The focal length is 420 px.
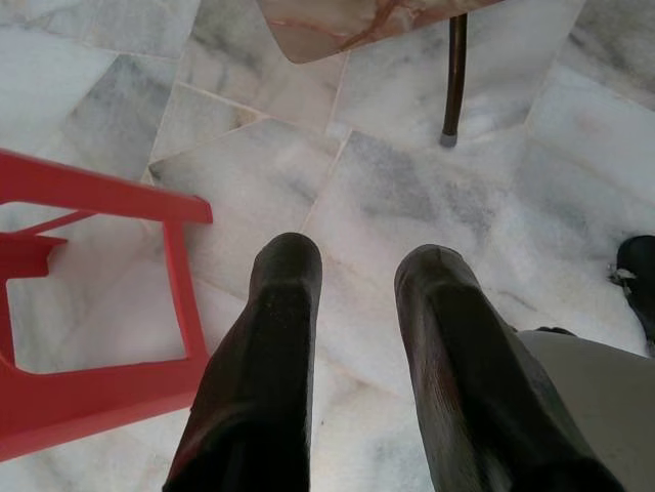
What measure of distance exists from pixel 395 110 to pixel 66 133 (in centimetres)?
63.3

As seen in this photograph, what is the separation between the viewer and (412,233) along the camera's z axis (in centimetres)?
64.7

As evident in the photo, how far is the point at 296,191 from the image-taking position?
692 mm

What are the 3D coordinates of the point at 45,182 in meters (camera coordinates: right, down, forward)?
(-0.291, -0.068, 0.415)

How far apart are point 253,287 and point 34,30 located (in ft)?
3.517

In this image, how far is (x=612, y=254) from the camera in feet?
1.931

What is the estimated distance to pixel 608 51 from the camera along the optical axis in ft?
2.042

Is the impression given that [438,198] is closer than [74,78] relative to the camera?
Yes

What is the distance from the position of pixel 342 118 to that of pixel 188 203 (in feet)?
0.937

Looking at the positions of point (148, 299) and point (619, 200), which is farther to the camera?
point (148, 299)

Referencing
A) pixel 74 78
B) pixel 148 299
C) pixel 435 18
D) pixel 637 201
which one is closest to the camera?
pixel 435 18

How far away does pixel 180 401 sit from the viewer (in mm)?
527

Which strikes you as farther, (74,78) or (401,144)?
(74,78)

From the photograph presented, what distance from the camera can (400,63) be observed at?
680 mm

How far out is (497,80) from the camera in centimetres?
64.7

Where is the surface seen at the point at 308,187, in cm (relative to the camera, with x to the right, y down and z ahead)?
(-4.1, -10.3, 68.8)

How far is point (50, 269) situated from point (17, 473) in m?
0.363

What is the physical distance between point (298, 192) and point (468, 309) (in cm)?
63.6

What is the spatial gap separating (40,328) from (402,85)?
78.4 centimetres

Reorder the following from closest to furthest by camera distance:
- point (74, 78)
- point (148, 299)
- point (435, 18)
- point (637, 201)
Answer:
point (435, 18)
point (637, 201)
point (148, 299)
point (74, 78)

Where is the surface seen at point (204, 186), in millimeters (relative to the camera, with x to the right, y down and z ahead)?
(-226, -111, 724)

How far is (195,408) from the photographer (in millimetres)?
63

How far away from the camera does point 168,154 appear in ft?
2.445
